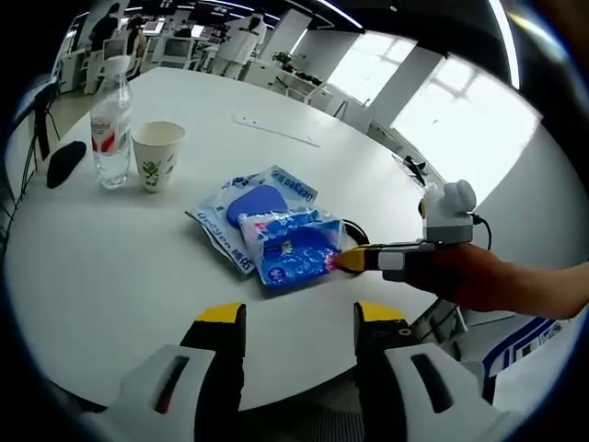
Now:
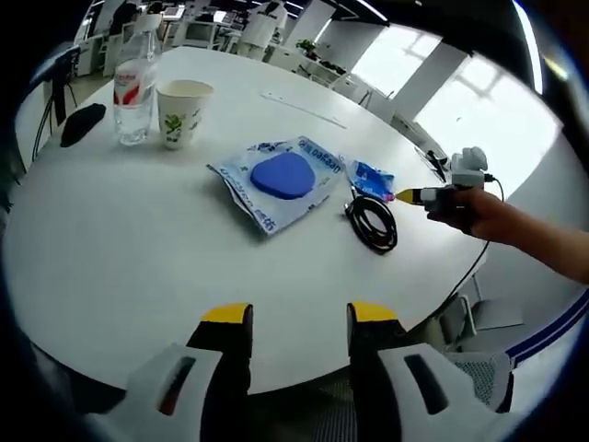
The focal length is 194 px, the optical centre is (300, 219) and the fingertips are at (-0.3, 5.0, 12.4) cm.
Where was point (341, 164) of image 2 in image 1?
[313, 191]
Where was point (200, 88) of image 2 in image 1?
[172, 131]
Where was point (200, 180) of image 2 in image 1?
[179, 223]
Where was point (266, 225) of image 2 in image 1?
[243, 264]
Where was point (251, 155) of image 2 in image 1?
[226, 192]
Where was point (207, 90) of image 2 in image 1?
[179, 134]
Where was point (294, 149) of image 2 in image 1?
[267, 181]
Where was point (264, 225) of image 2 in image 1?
[241, 265]
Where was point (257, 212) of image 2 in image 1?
[234, 252]
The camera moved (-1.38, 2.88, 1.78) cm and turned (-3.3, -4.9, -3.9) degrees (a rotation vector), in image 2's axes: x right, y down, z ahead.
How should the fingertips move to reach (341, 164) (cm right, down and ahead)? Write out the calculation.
Same point in image 1: (313, 191)
Lens distortion: too large to triangulate
Depth by eye ≈ 31.9 cm
Right of the camera ≈ 7.0 cm
Down from the camera ≈ -9.4 cm
Offset = (right, down, depth) - fingertips = (7.0, -9.4, 31.9) - (-0.3, 5.0, 12.4) = (7.3, -14.4, 19.5) cm
Between the fingers? no
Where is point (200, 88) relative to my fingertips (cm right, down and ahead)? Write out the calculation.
Same point in image 1: (172, 131)
Lens distortion: too large to triangulate
Depth by eye ≈ 18.1 cm
Right of the camera ≈ -12.8 cm
Down from the camera ≈ -16.6 cm
Offset = (right, down, depth) - fingertips = (-12.8, -16.6, 18.1) - (-0.3, 5.0, 12.4) = (-12.5, -21.6, 5.7) cm
Between the fingers? no
